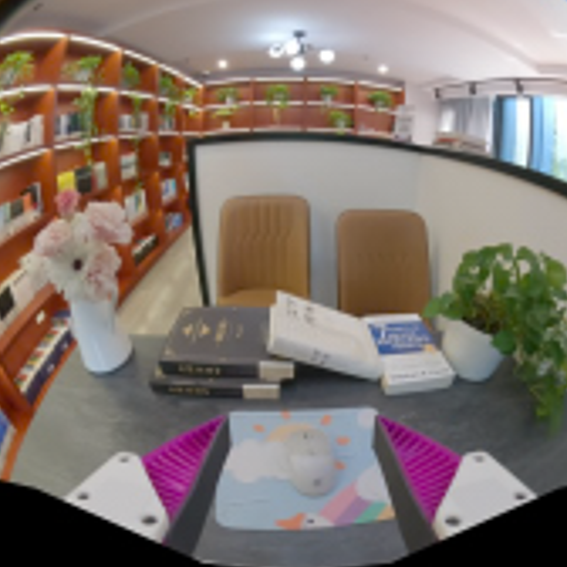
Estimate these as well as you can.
[INFO] depth at the spot at <403, 194>: 1355 mm
[INFO] the spot at <254, 393> distance from lens: 470 mm
[INFO] depth to the spot at <140, 379>: 507 mm
[INFO] farthest of the spot at <359, 345> and the spot at <190, 170>: The spot at <190, 170>
[INFO] distance from camera to the spot at <288, 528>: 272 mm
[INFO] distance from camera to the spot at <234, 518>: 284 mm
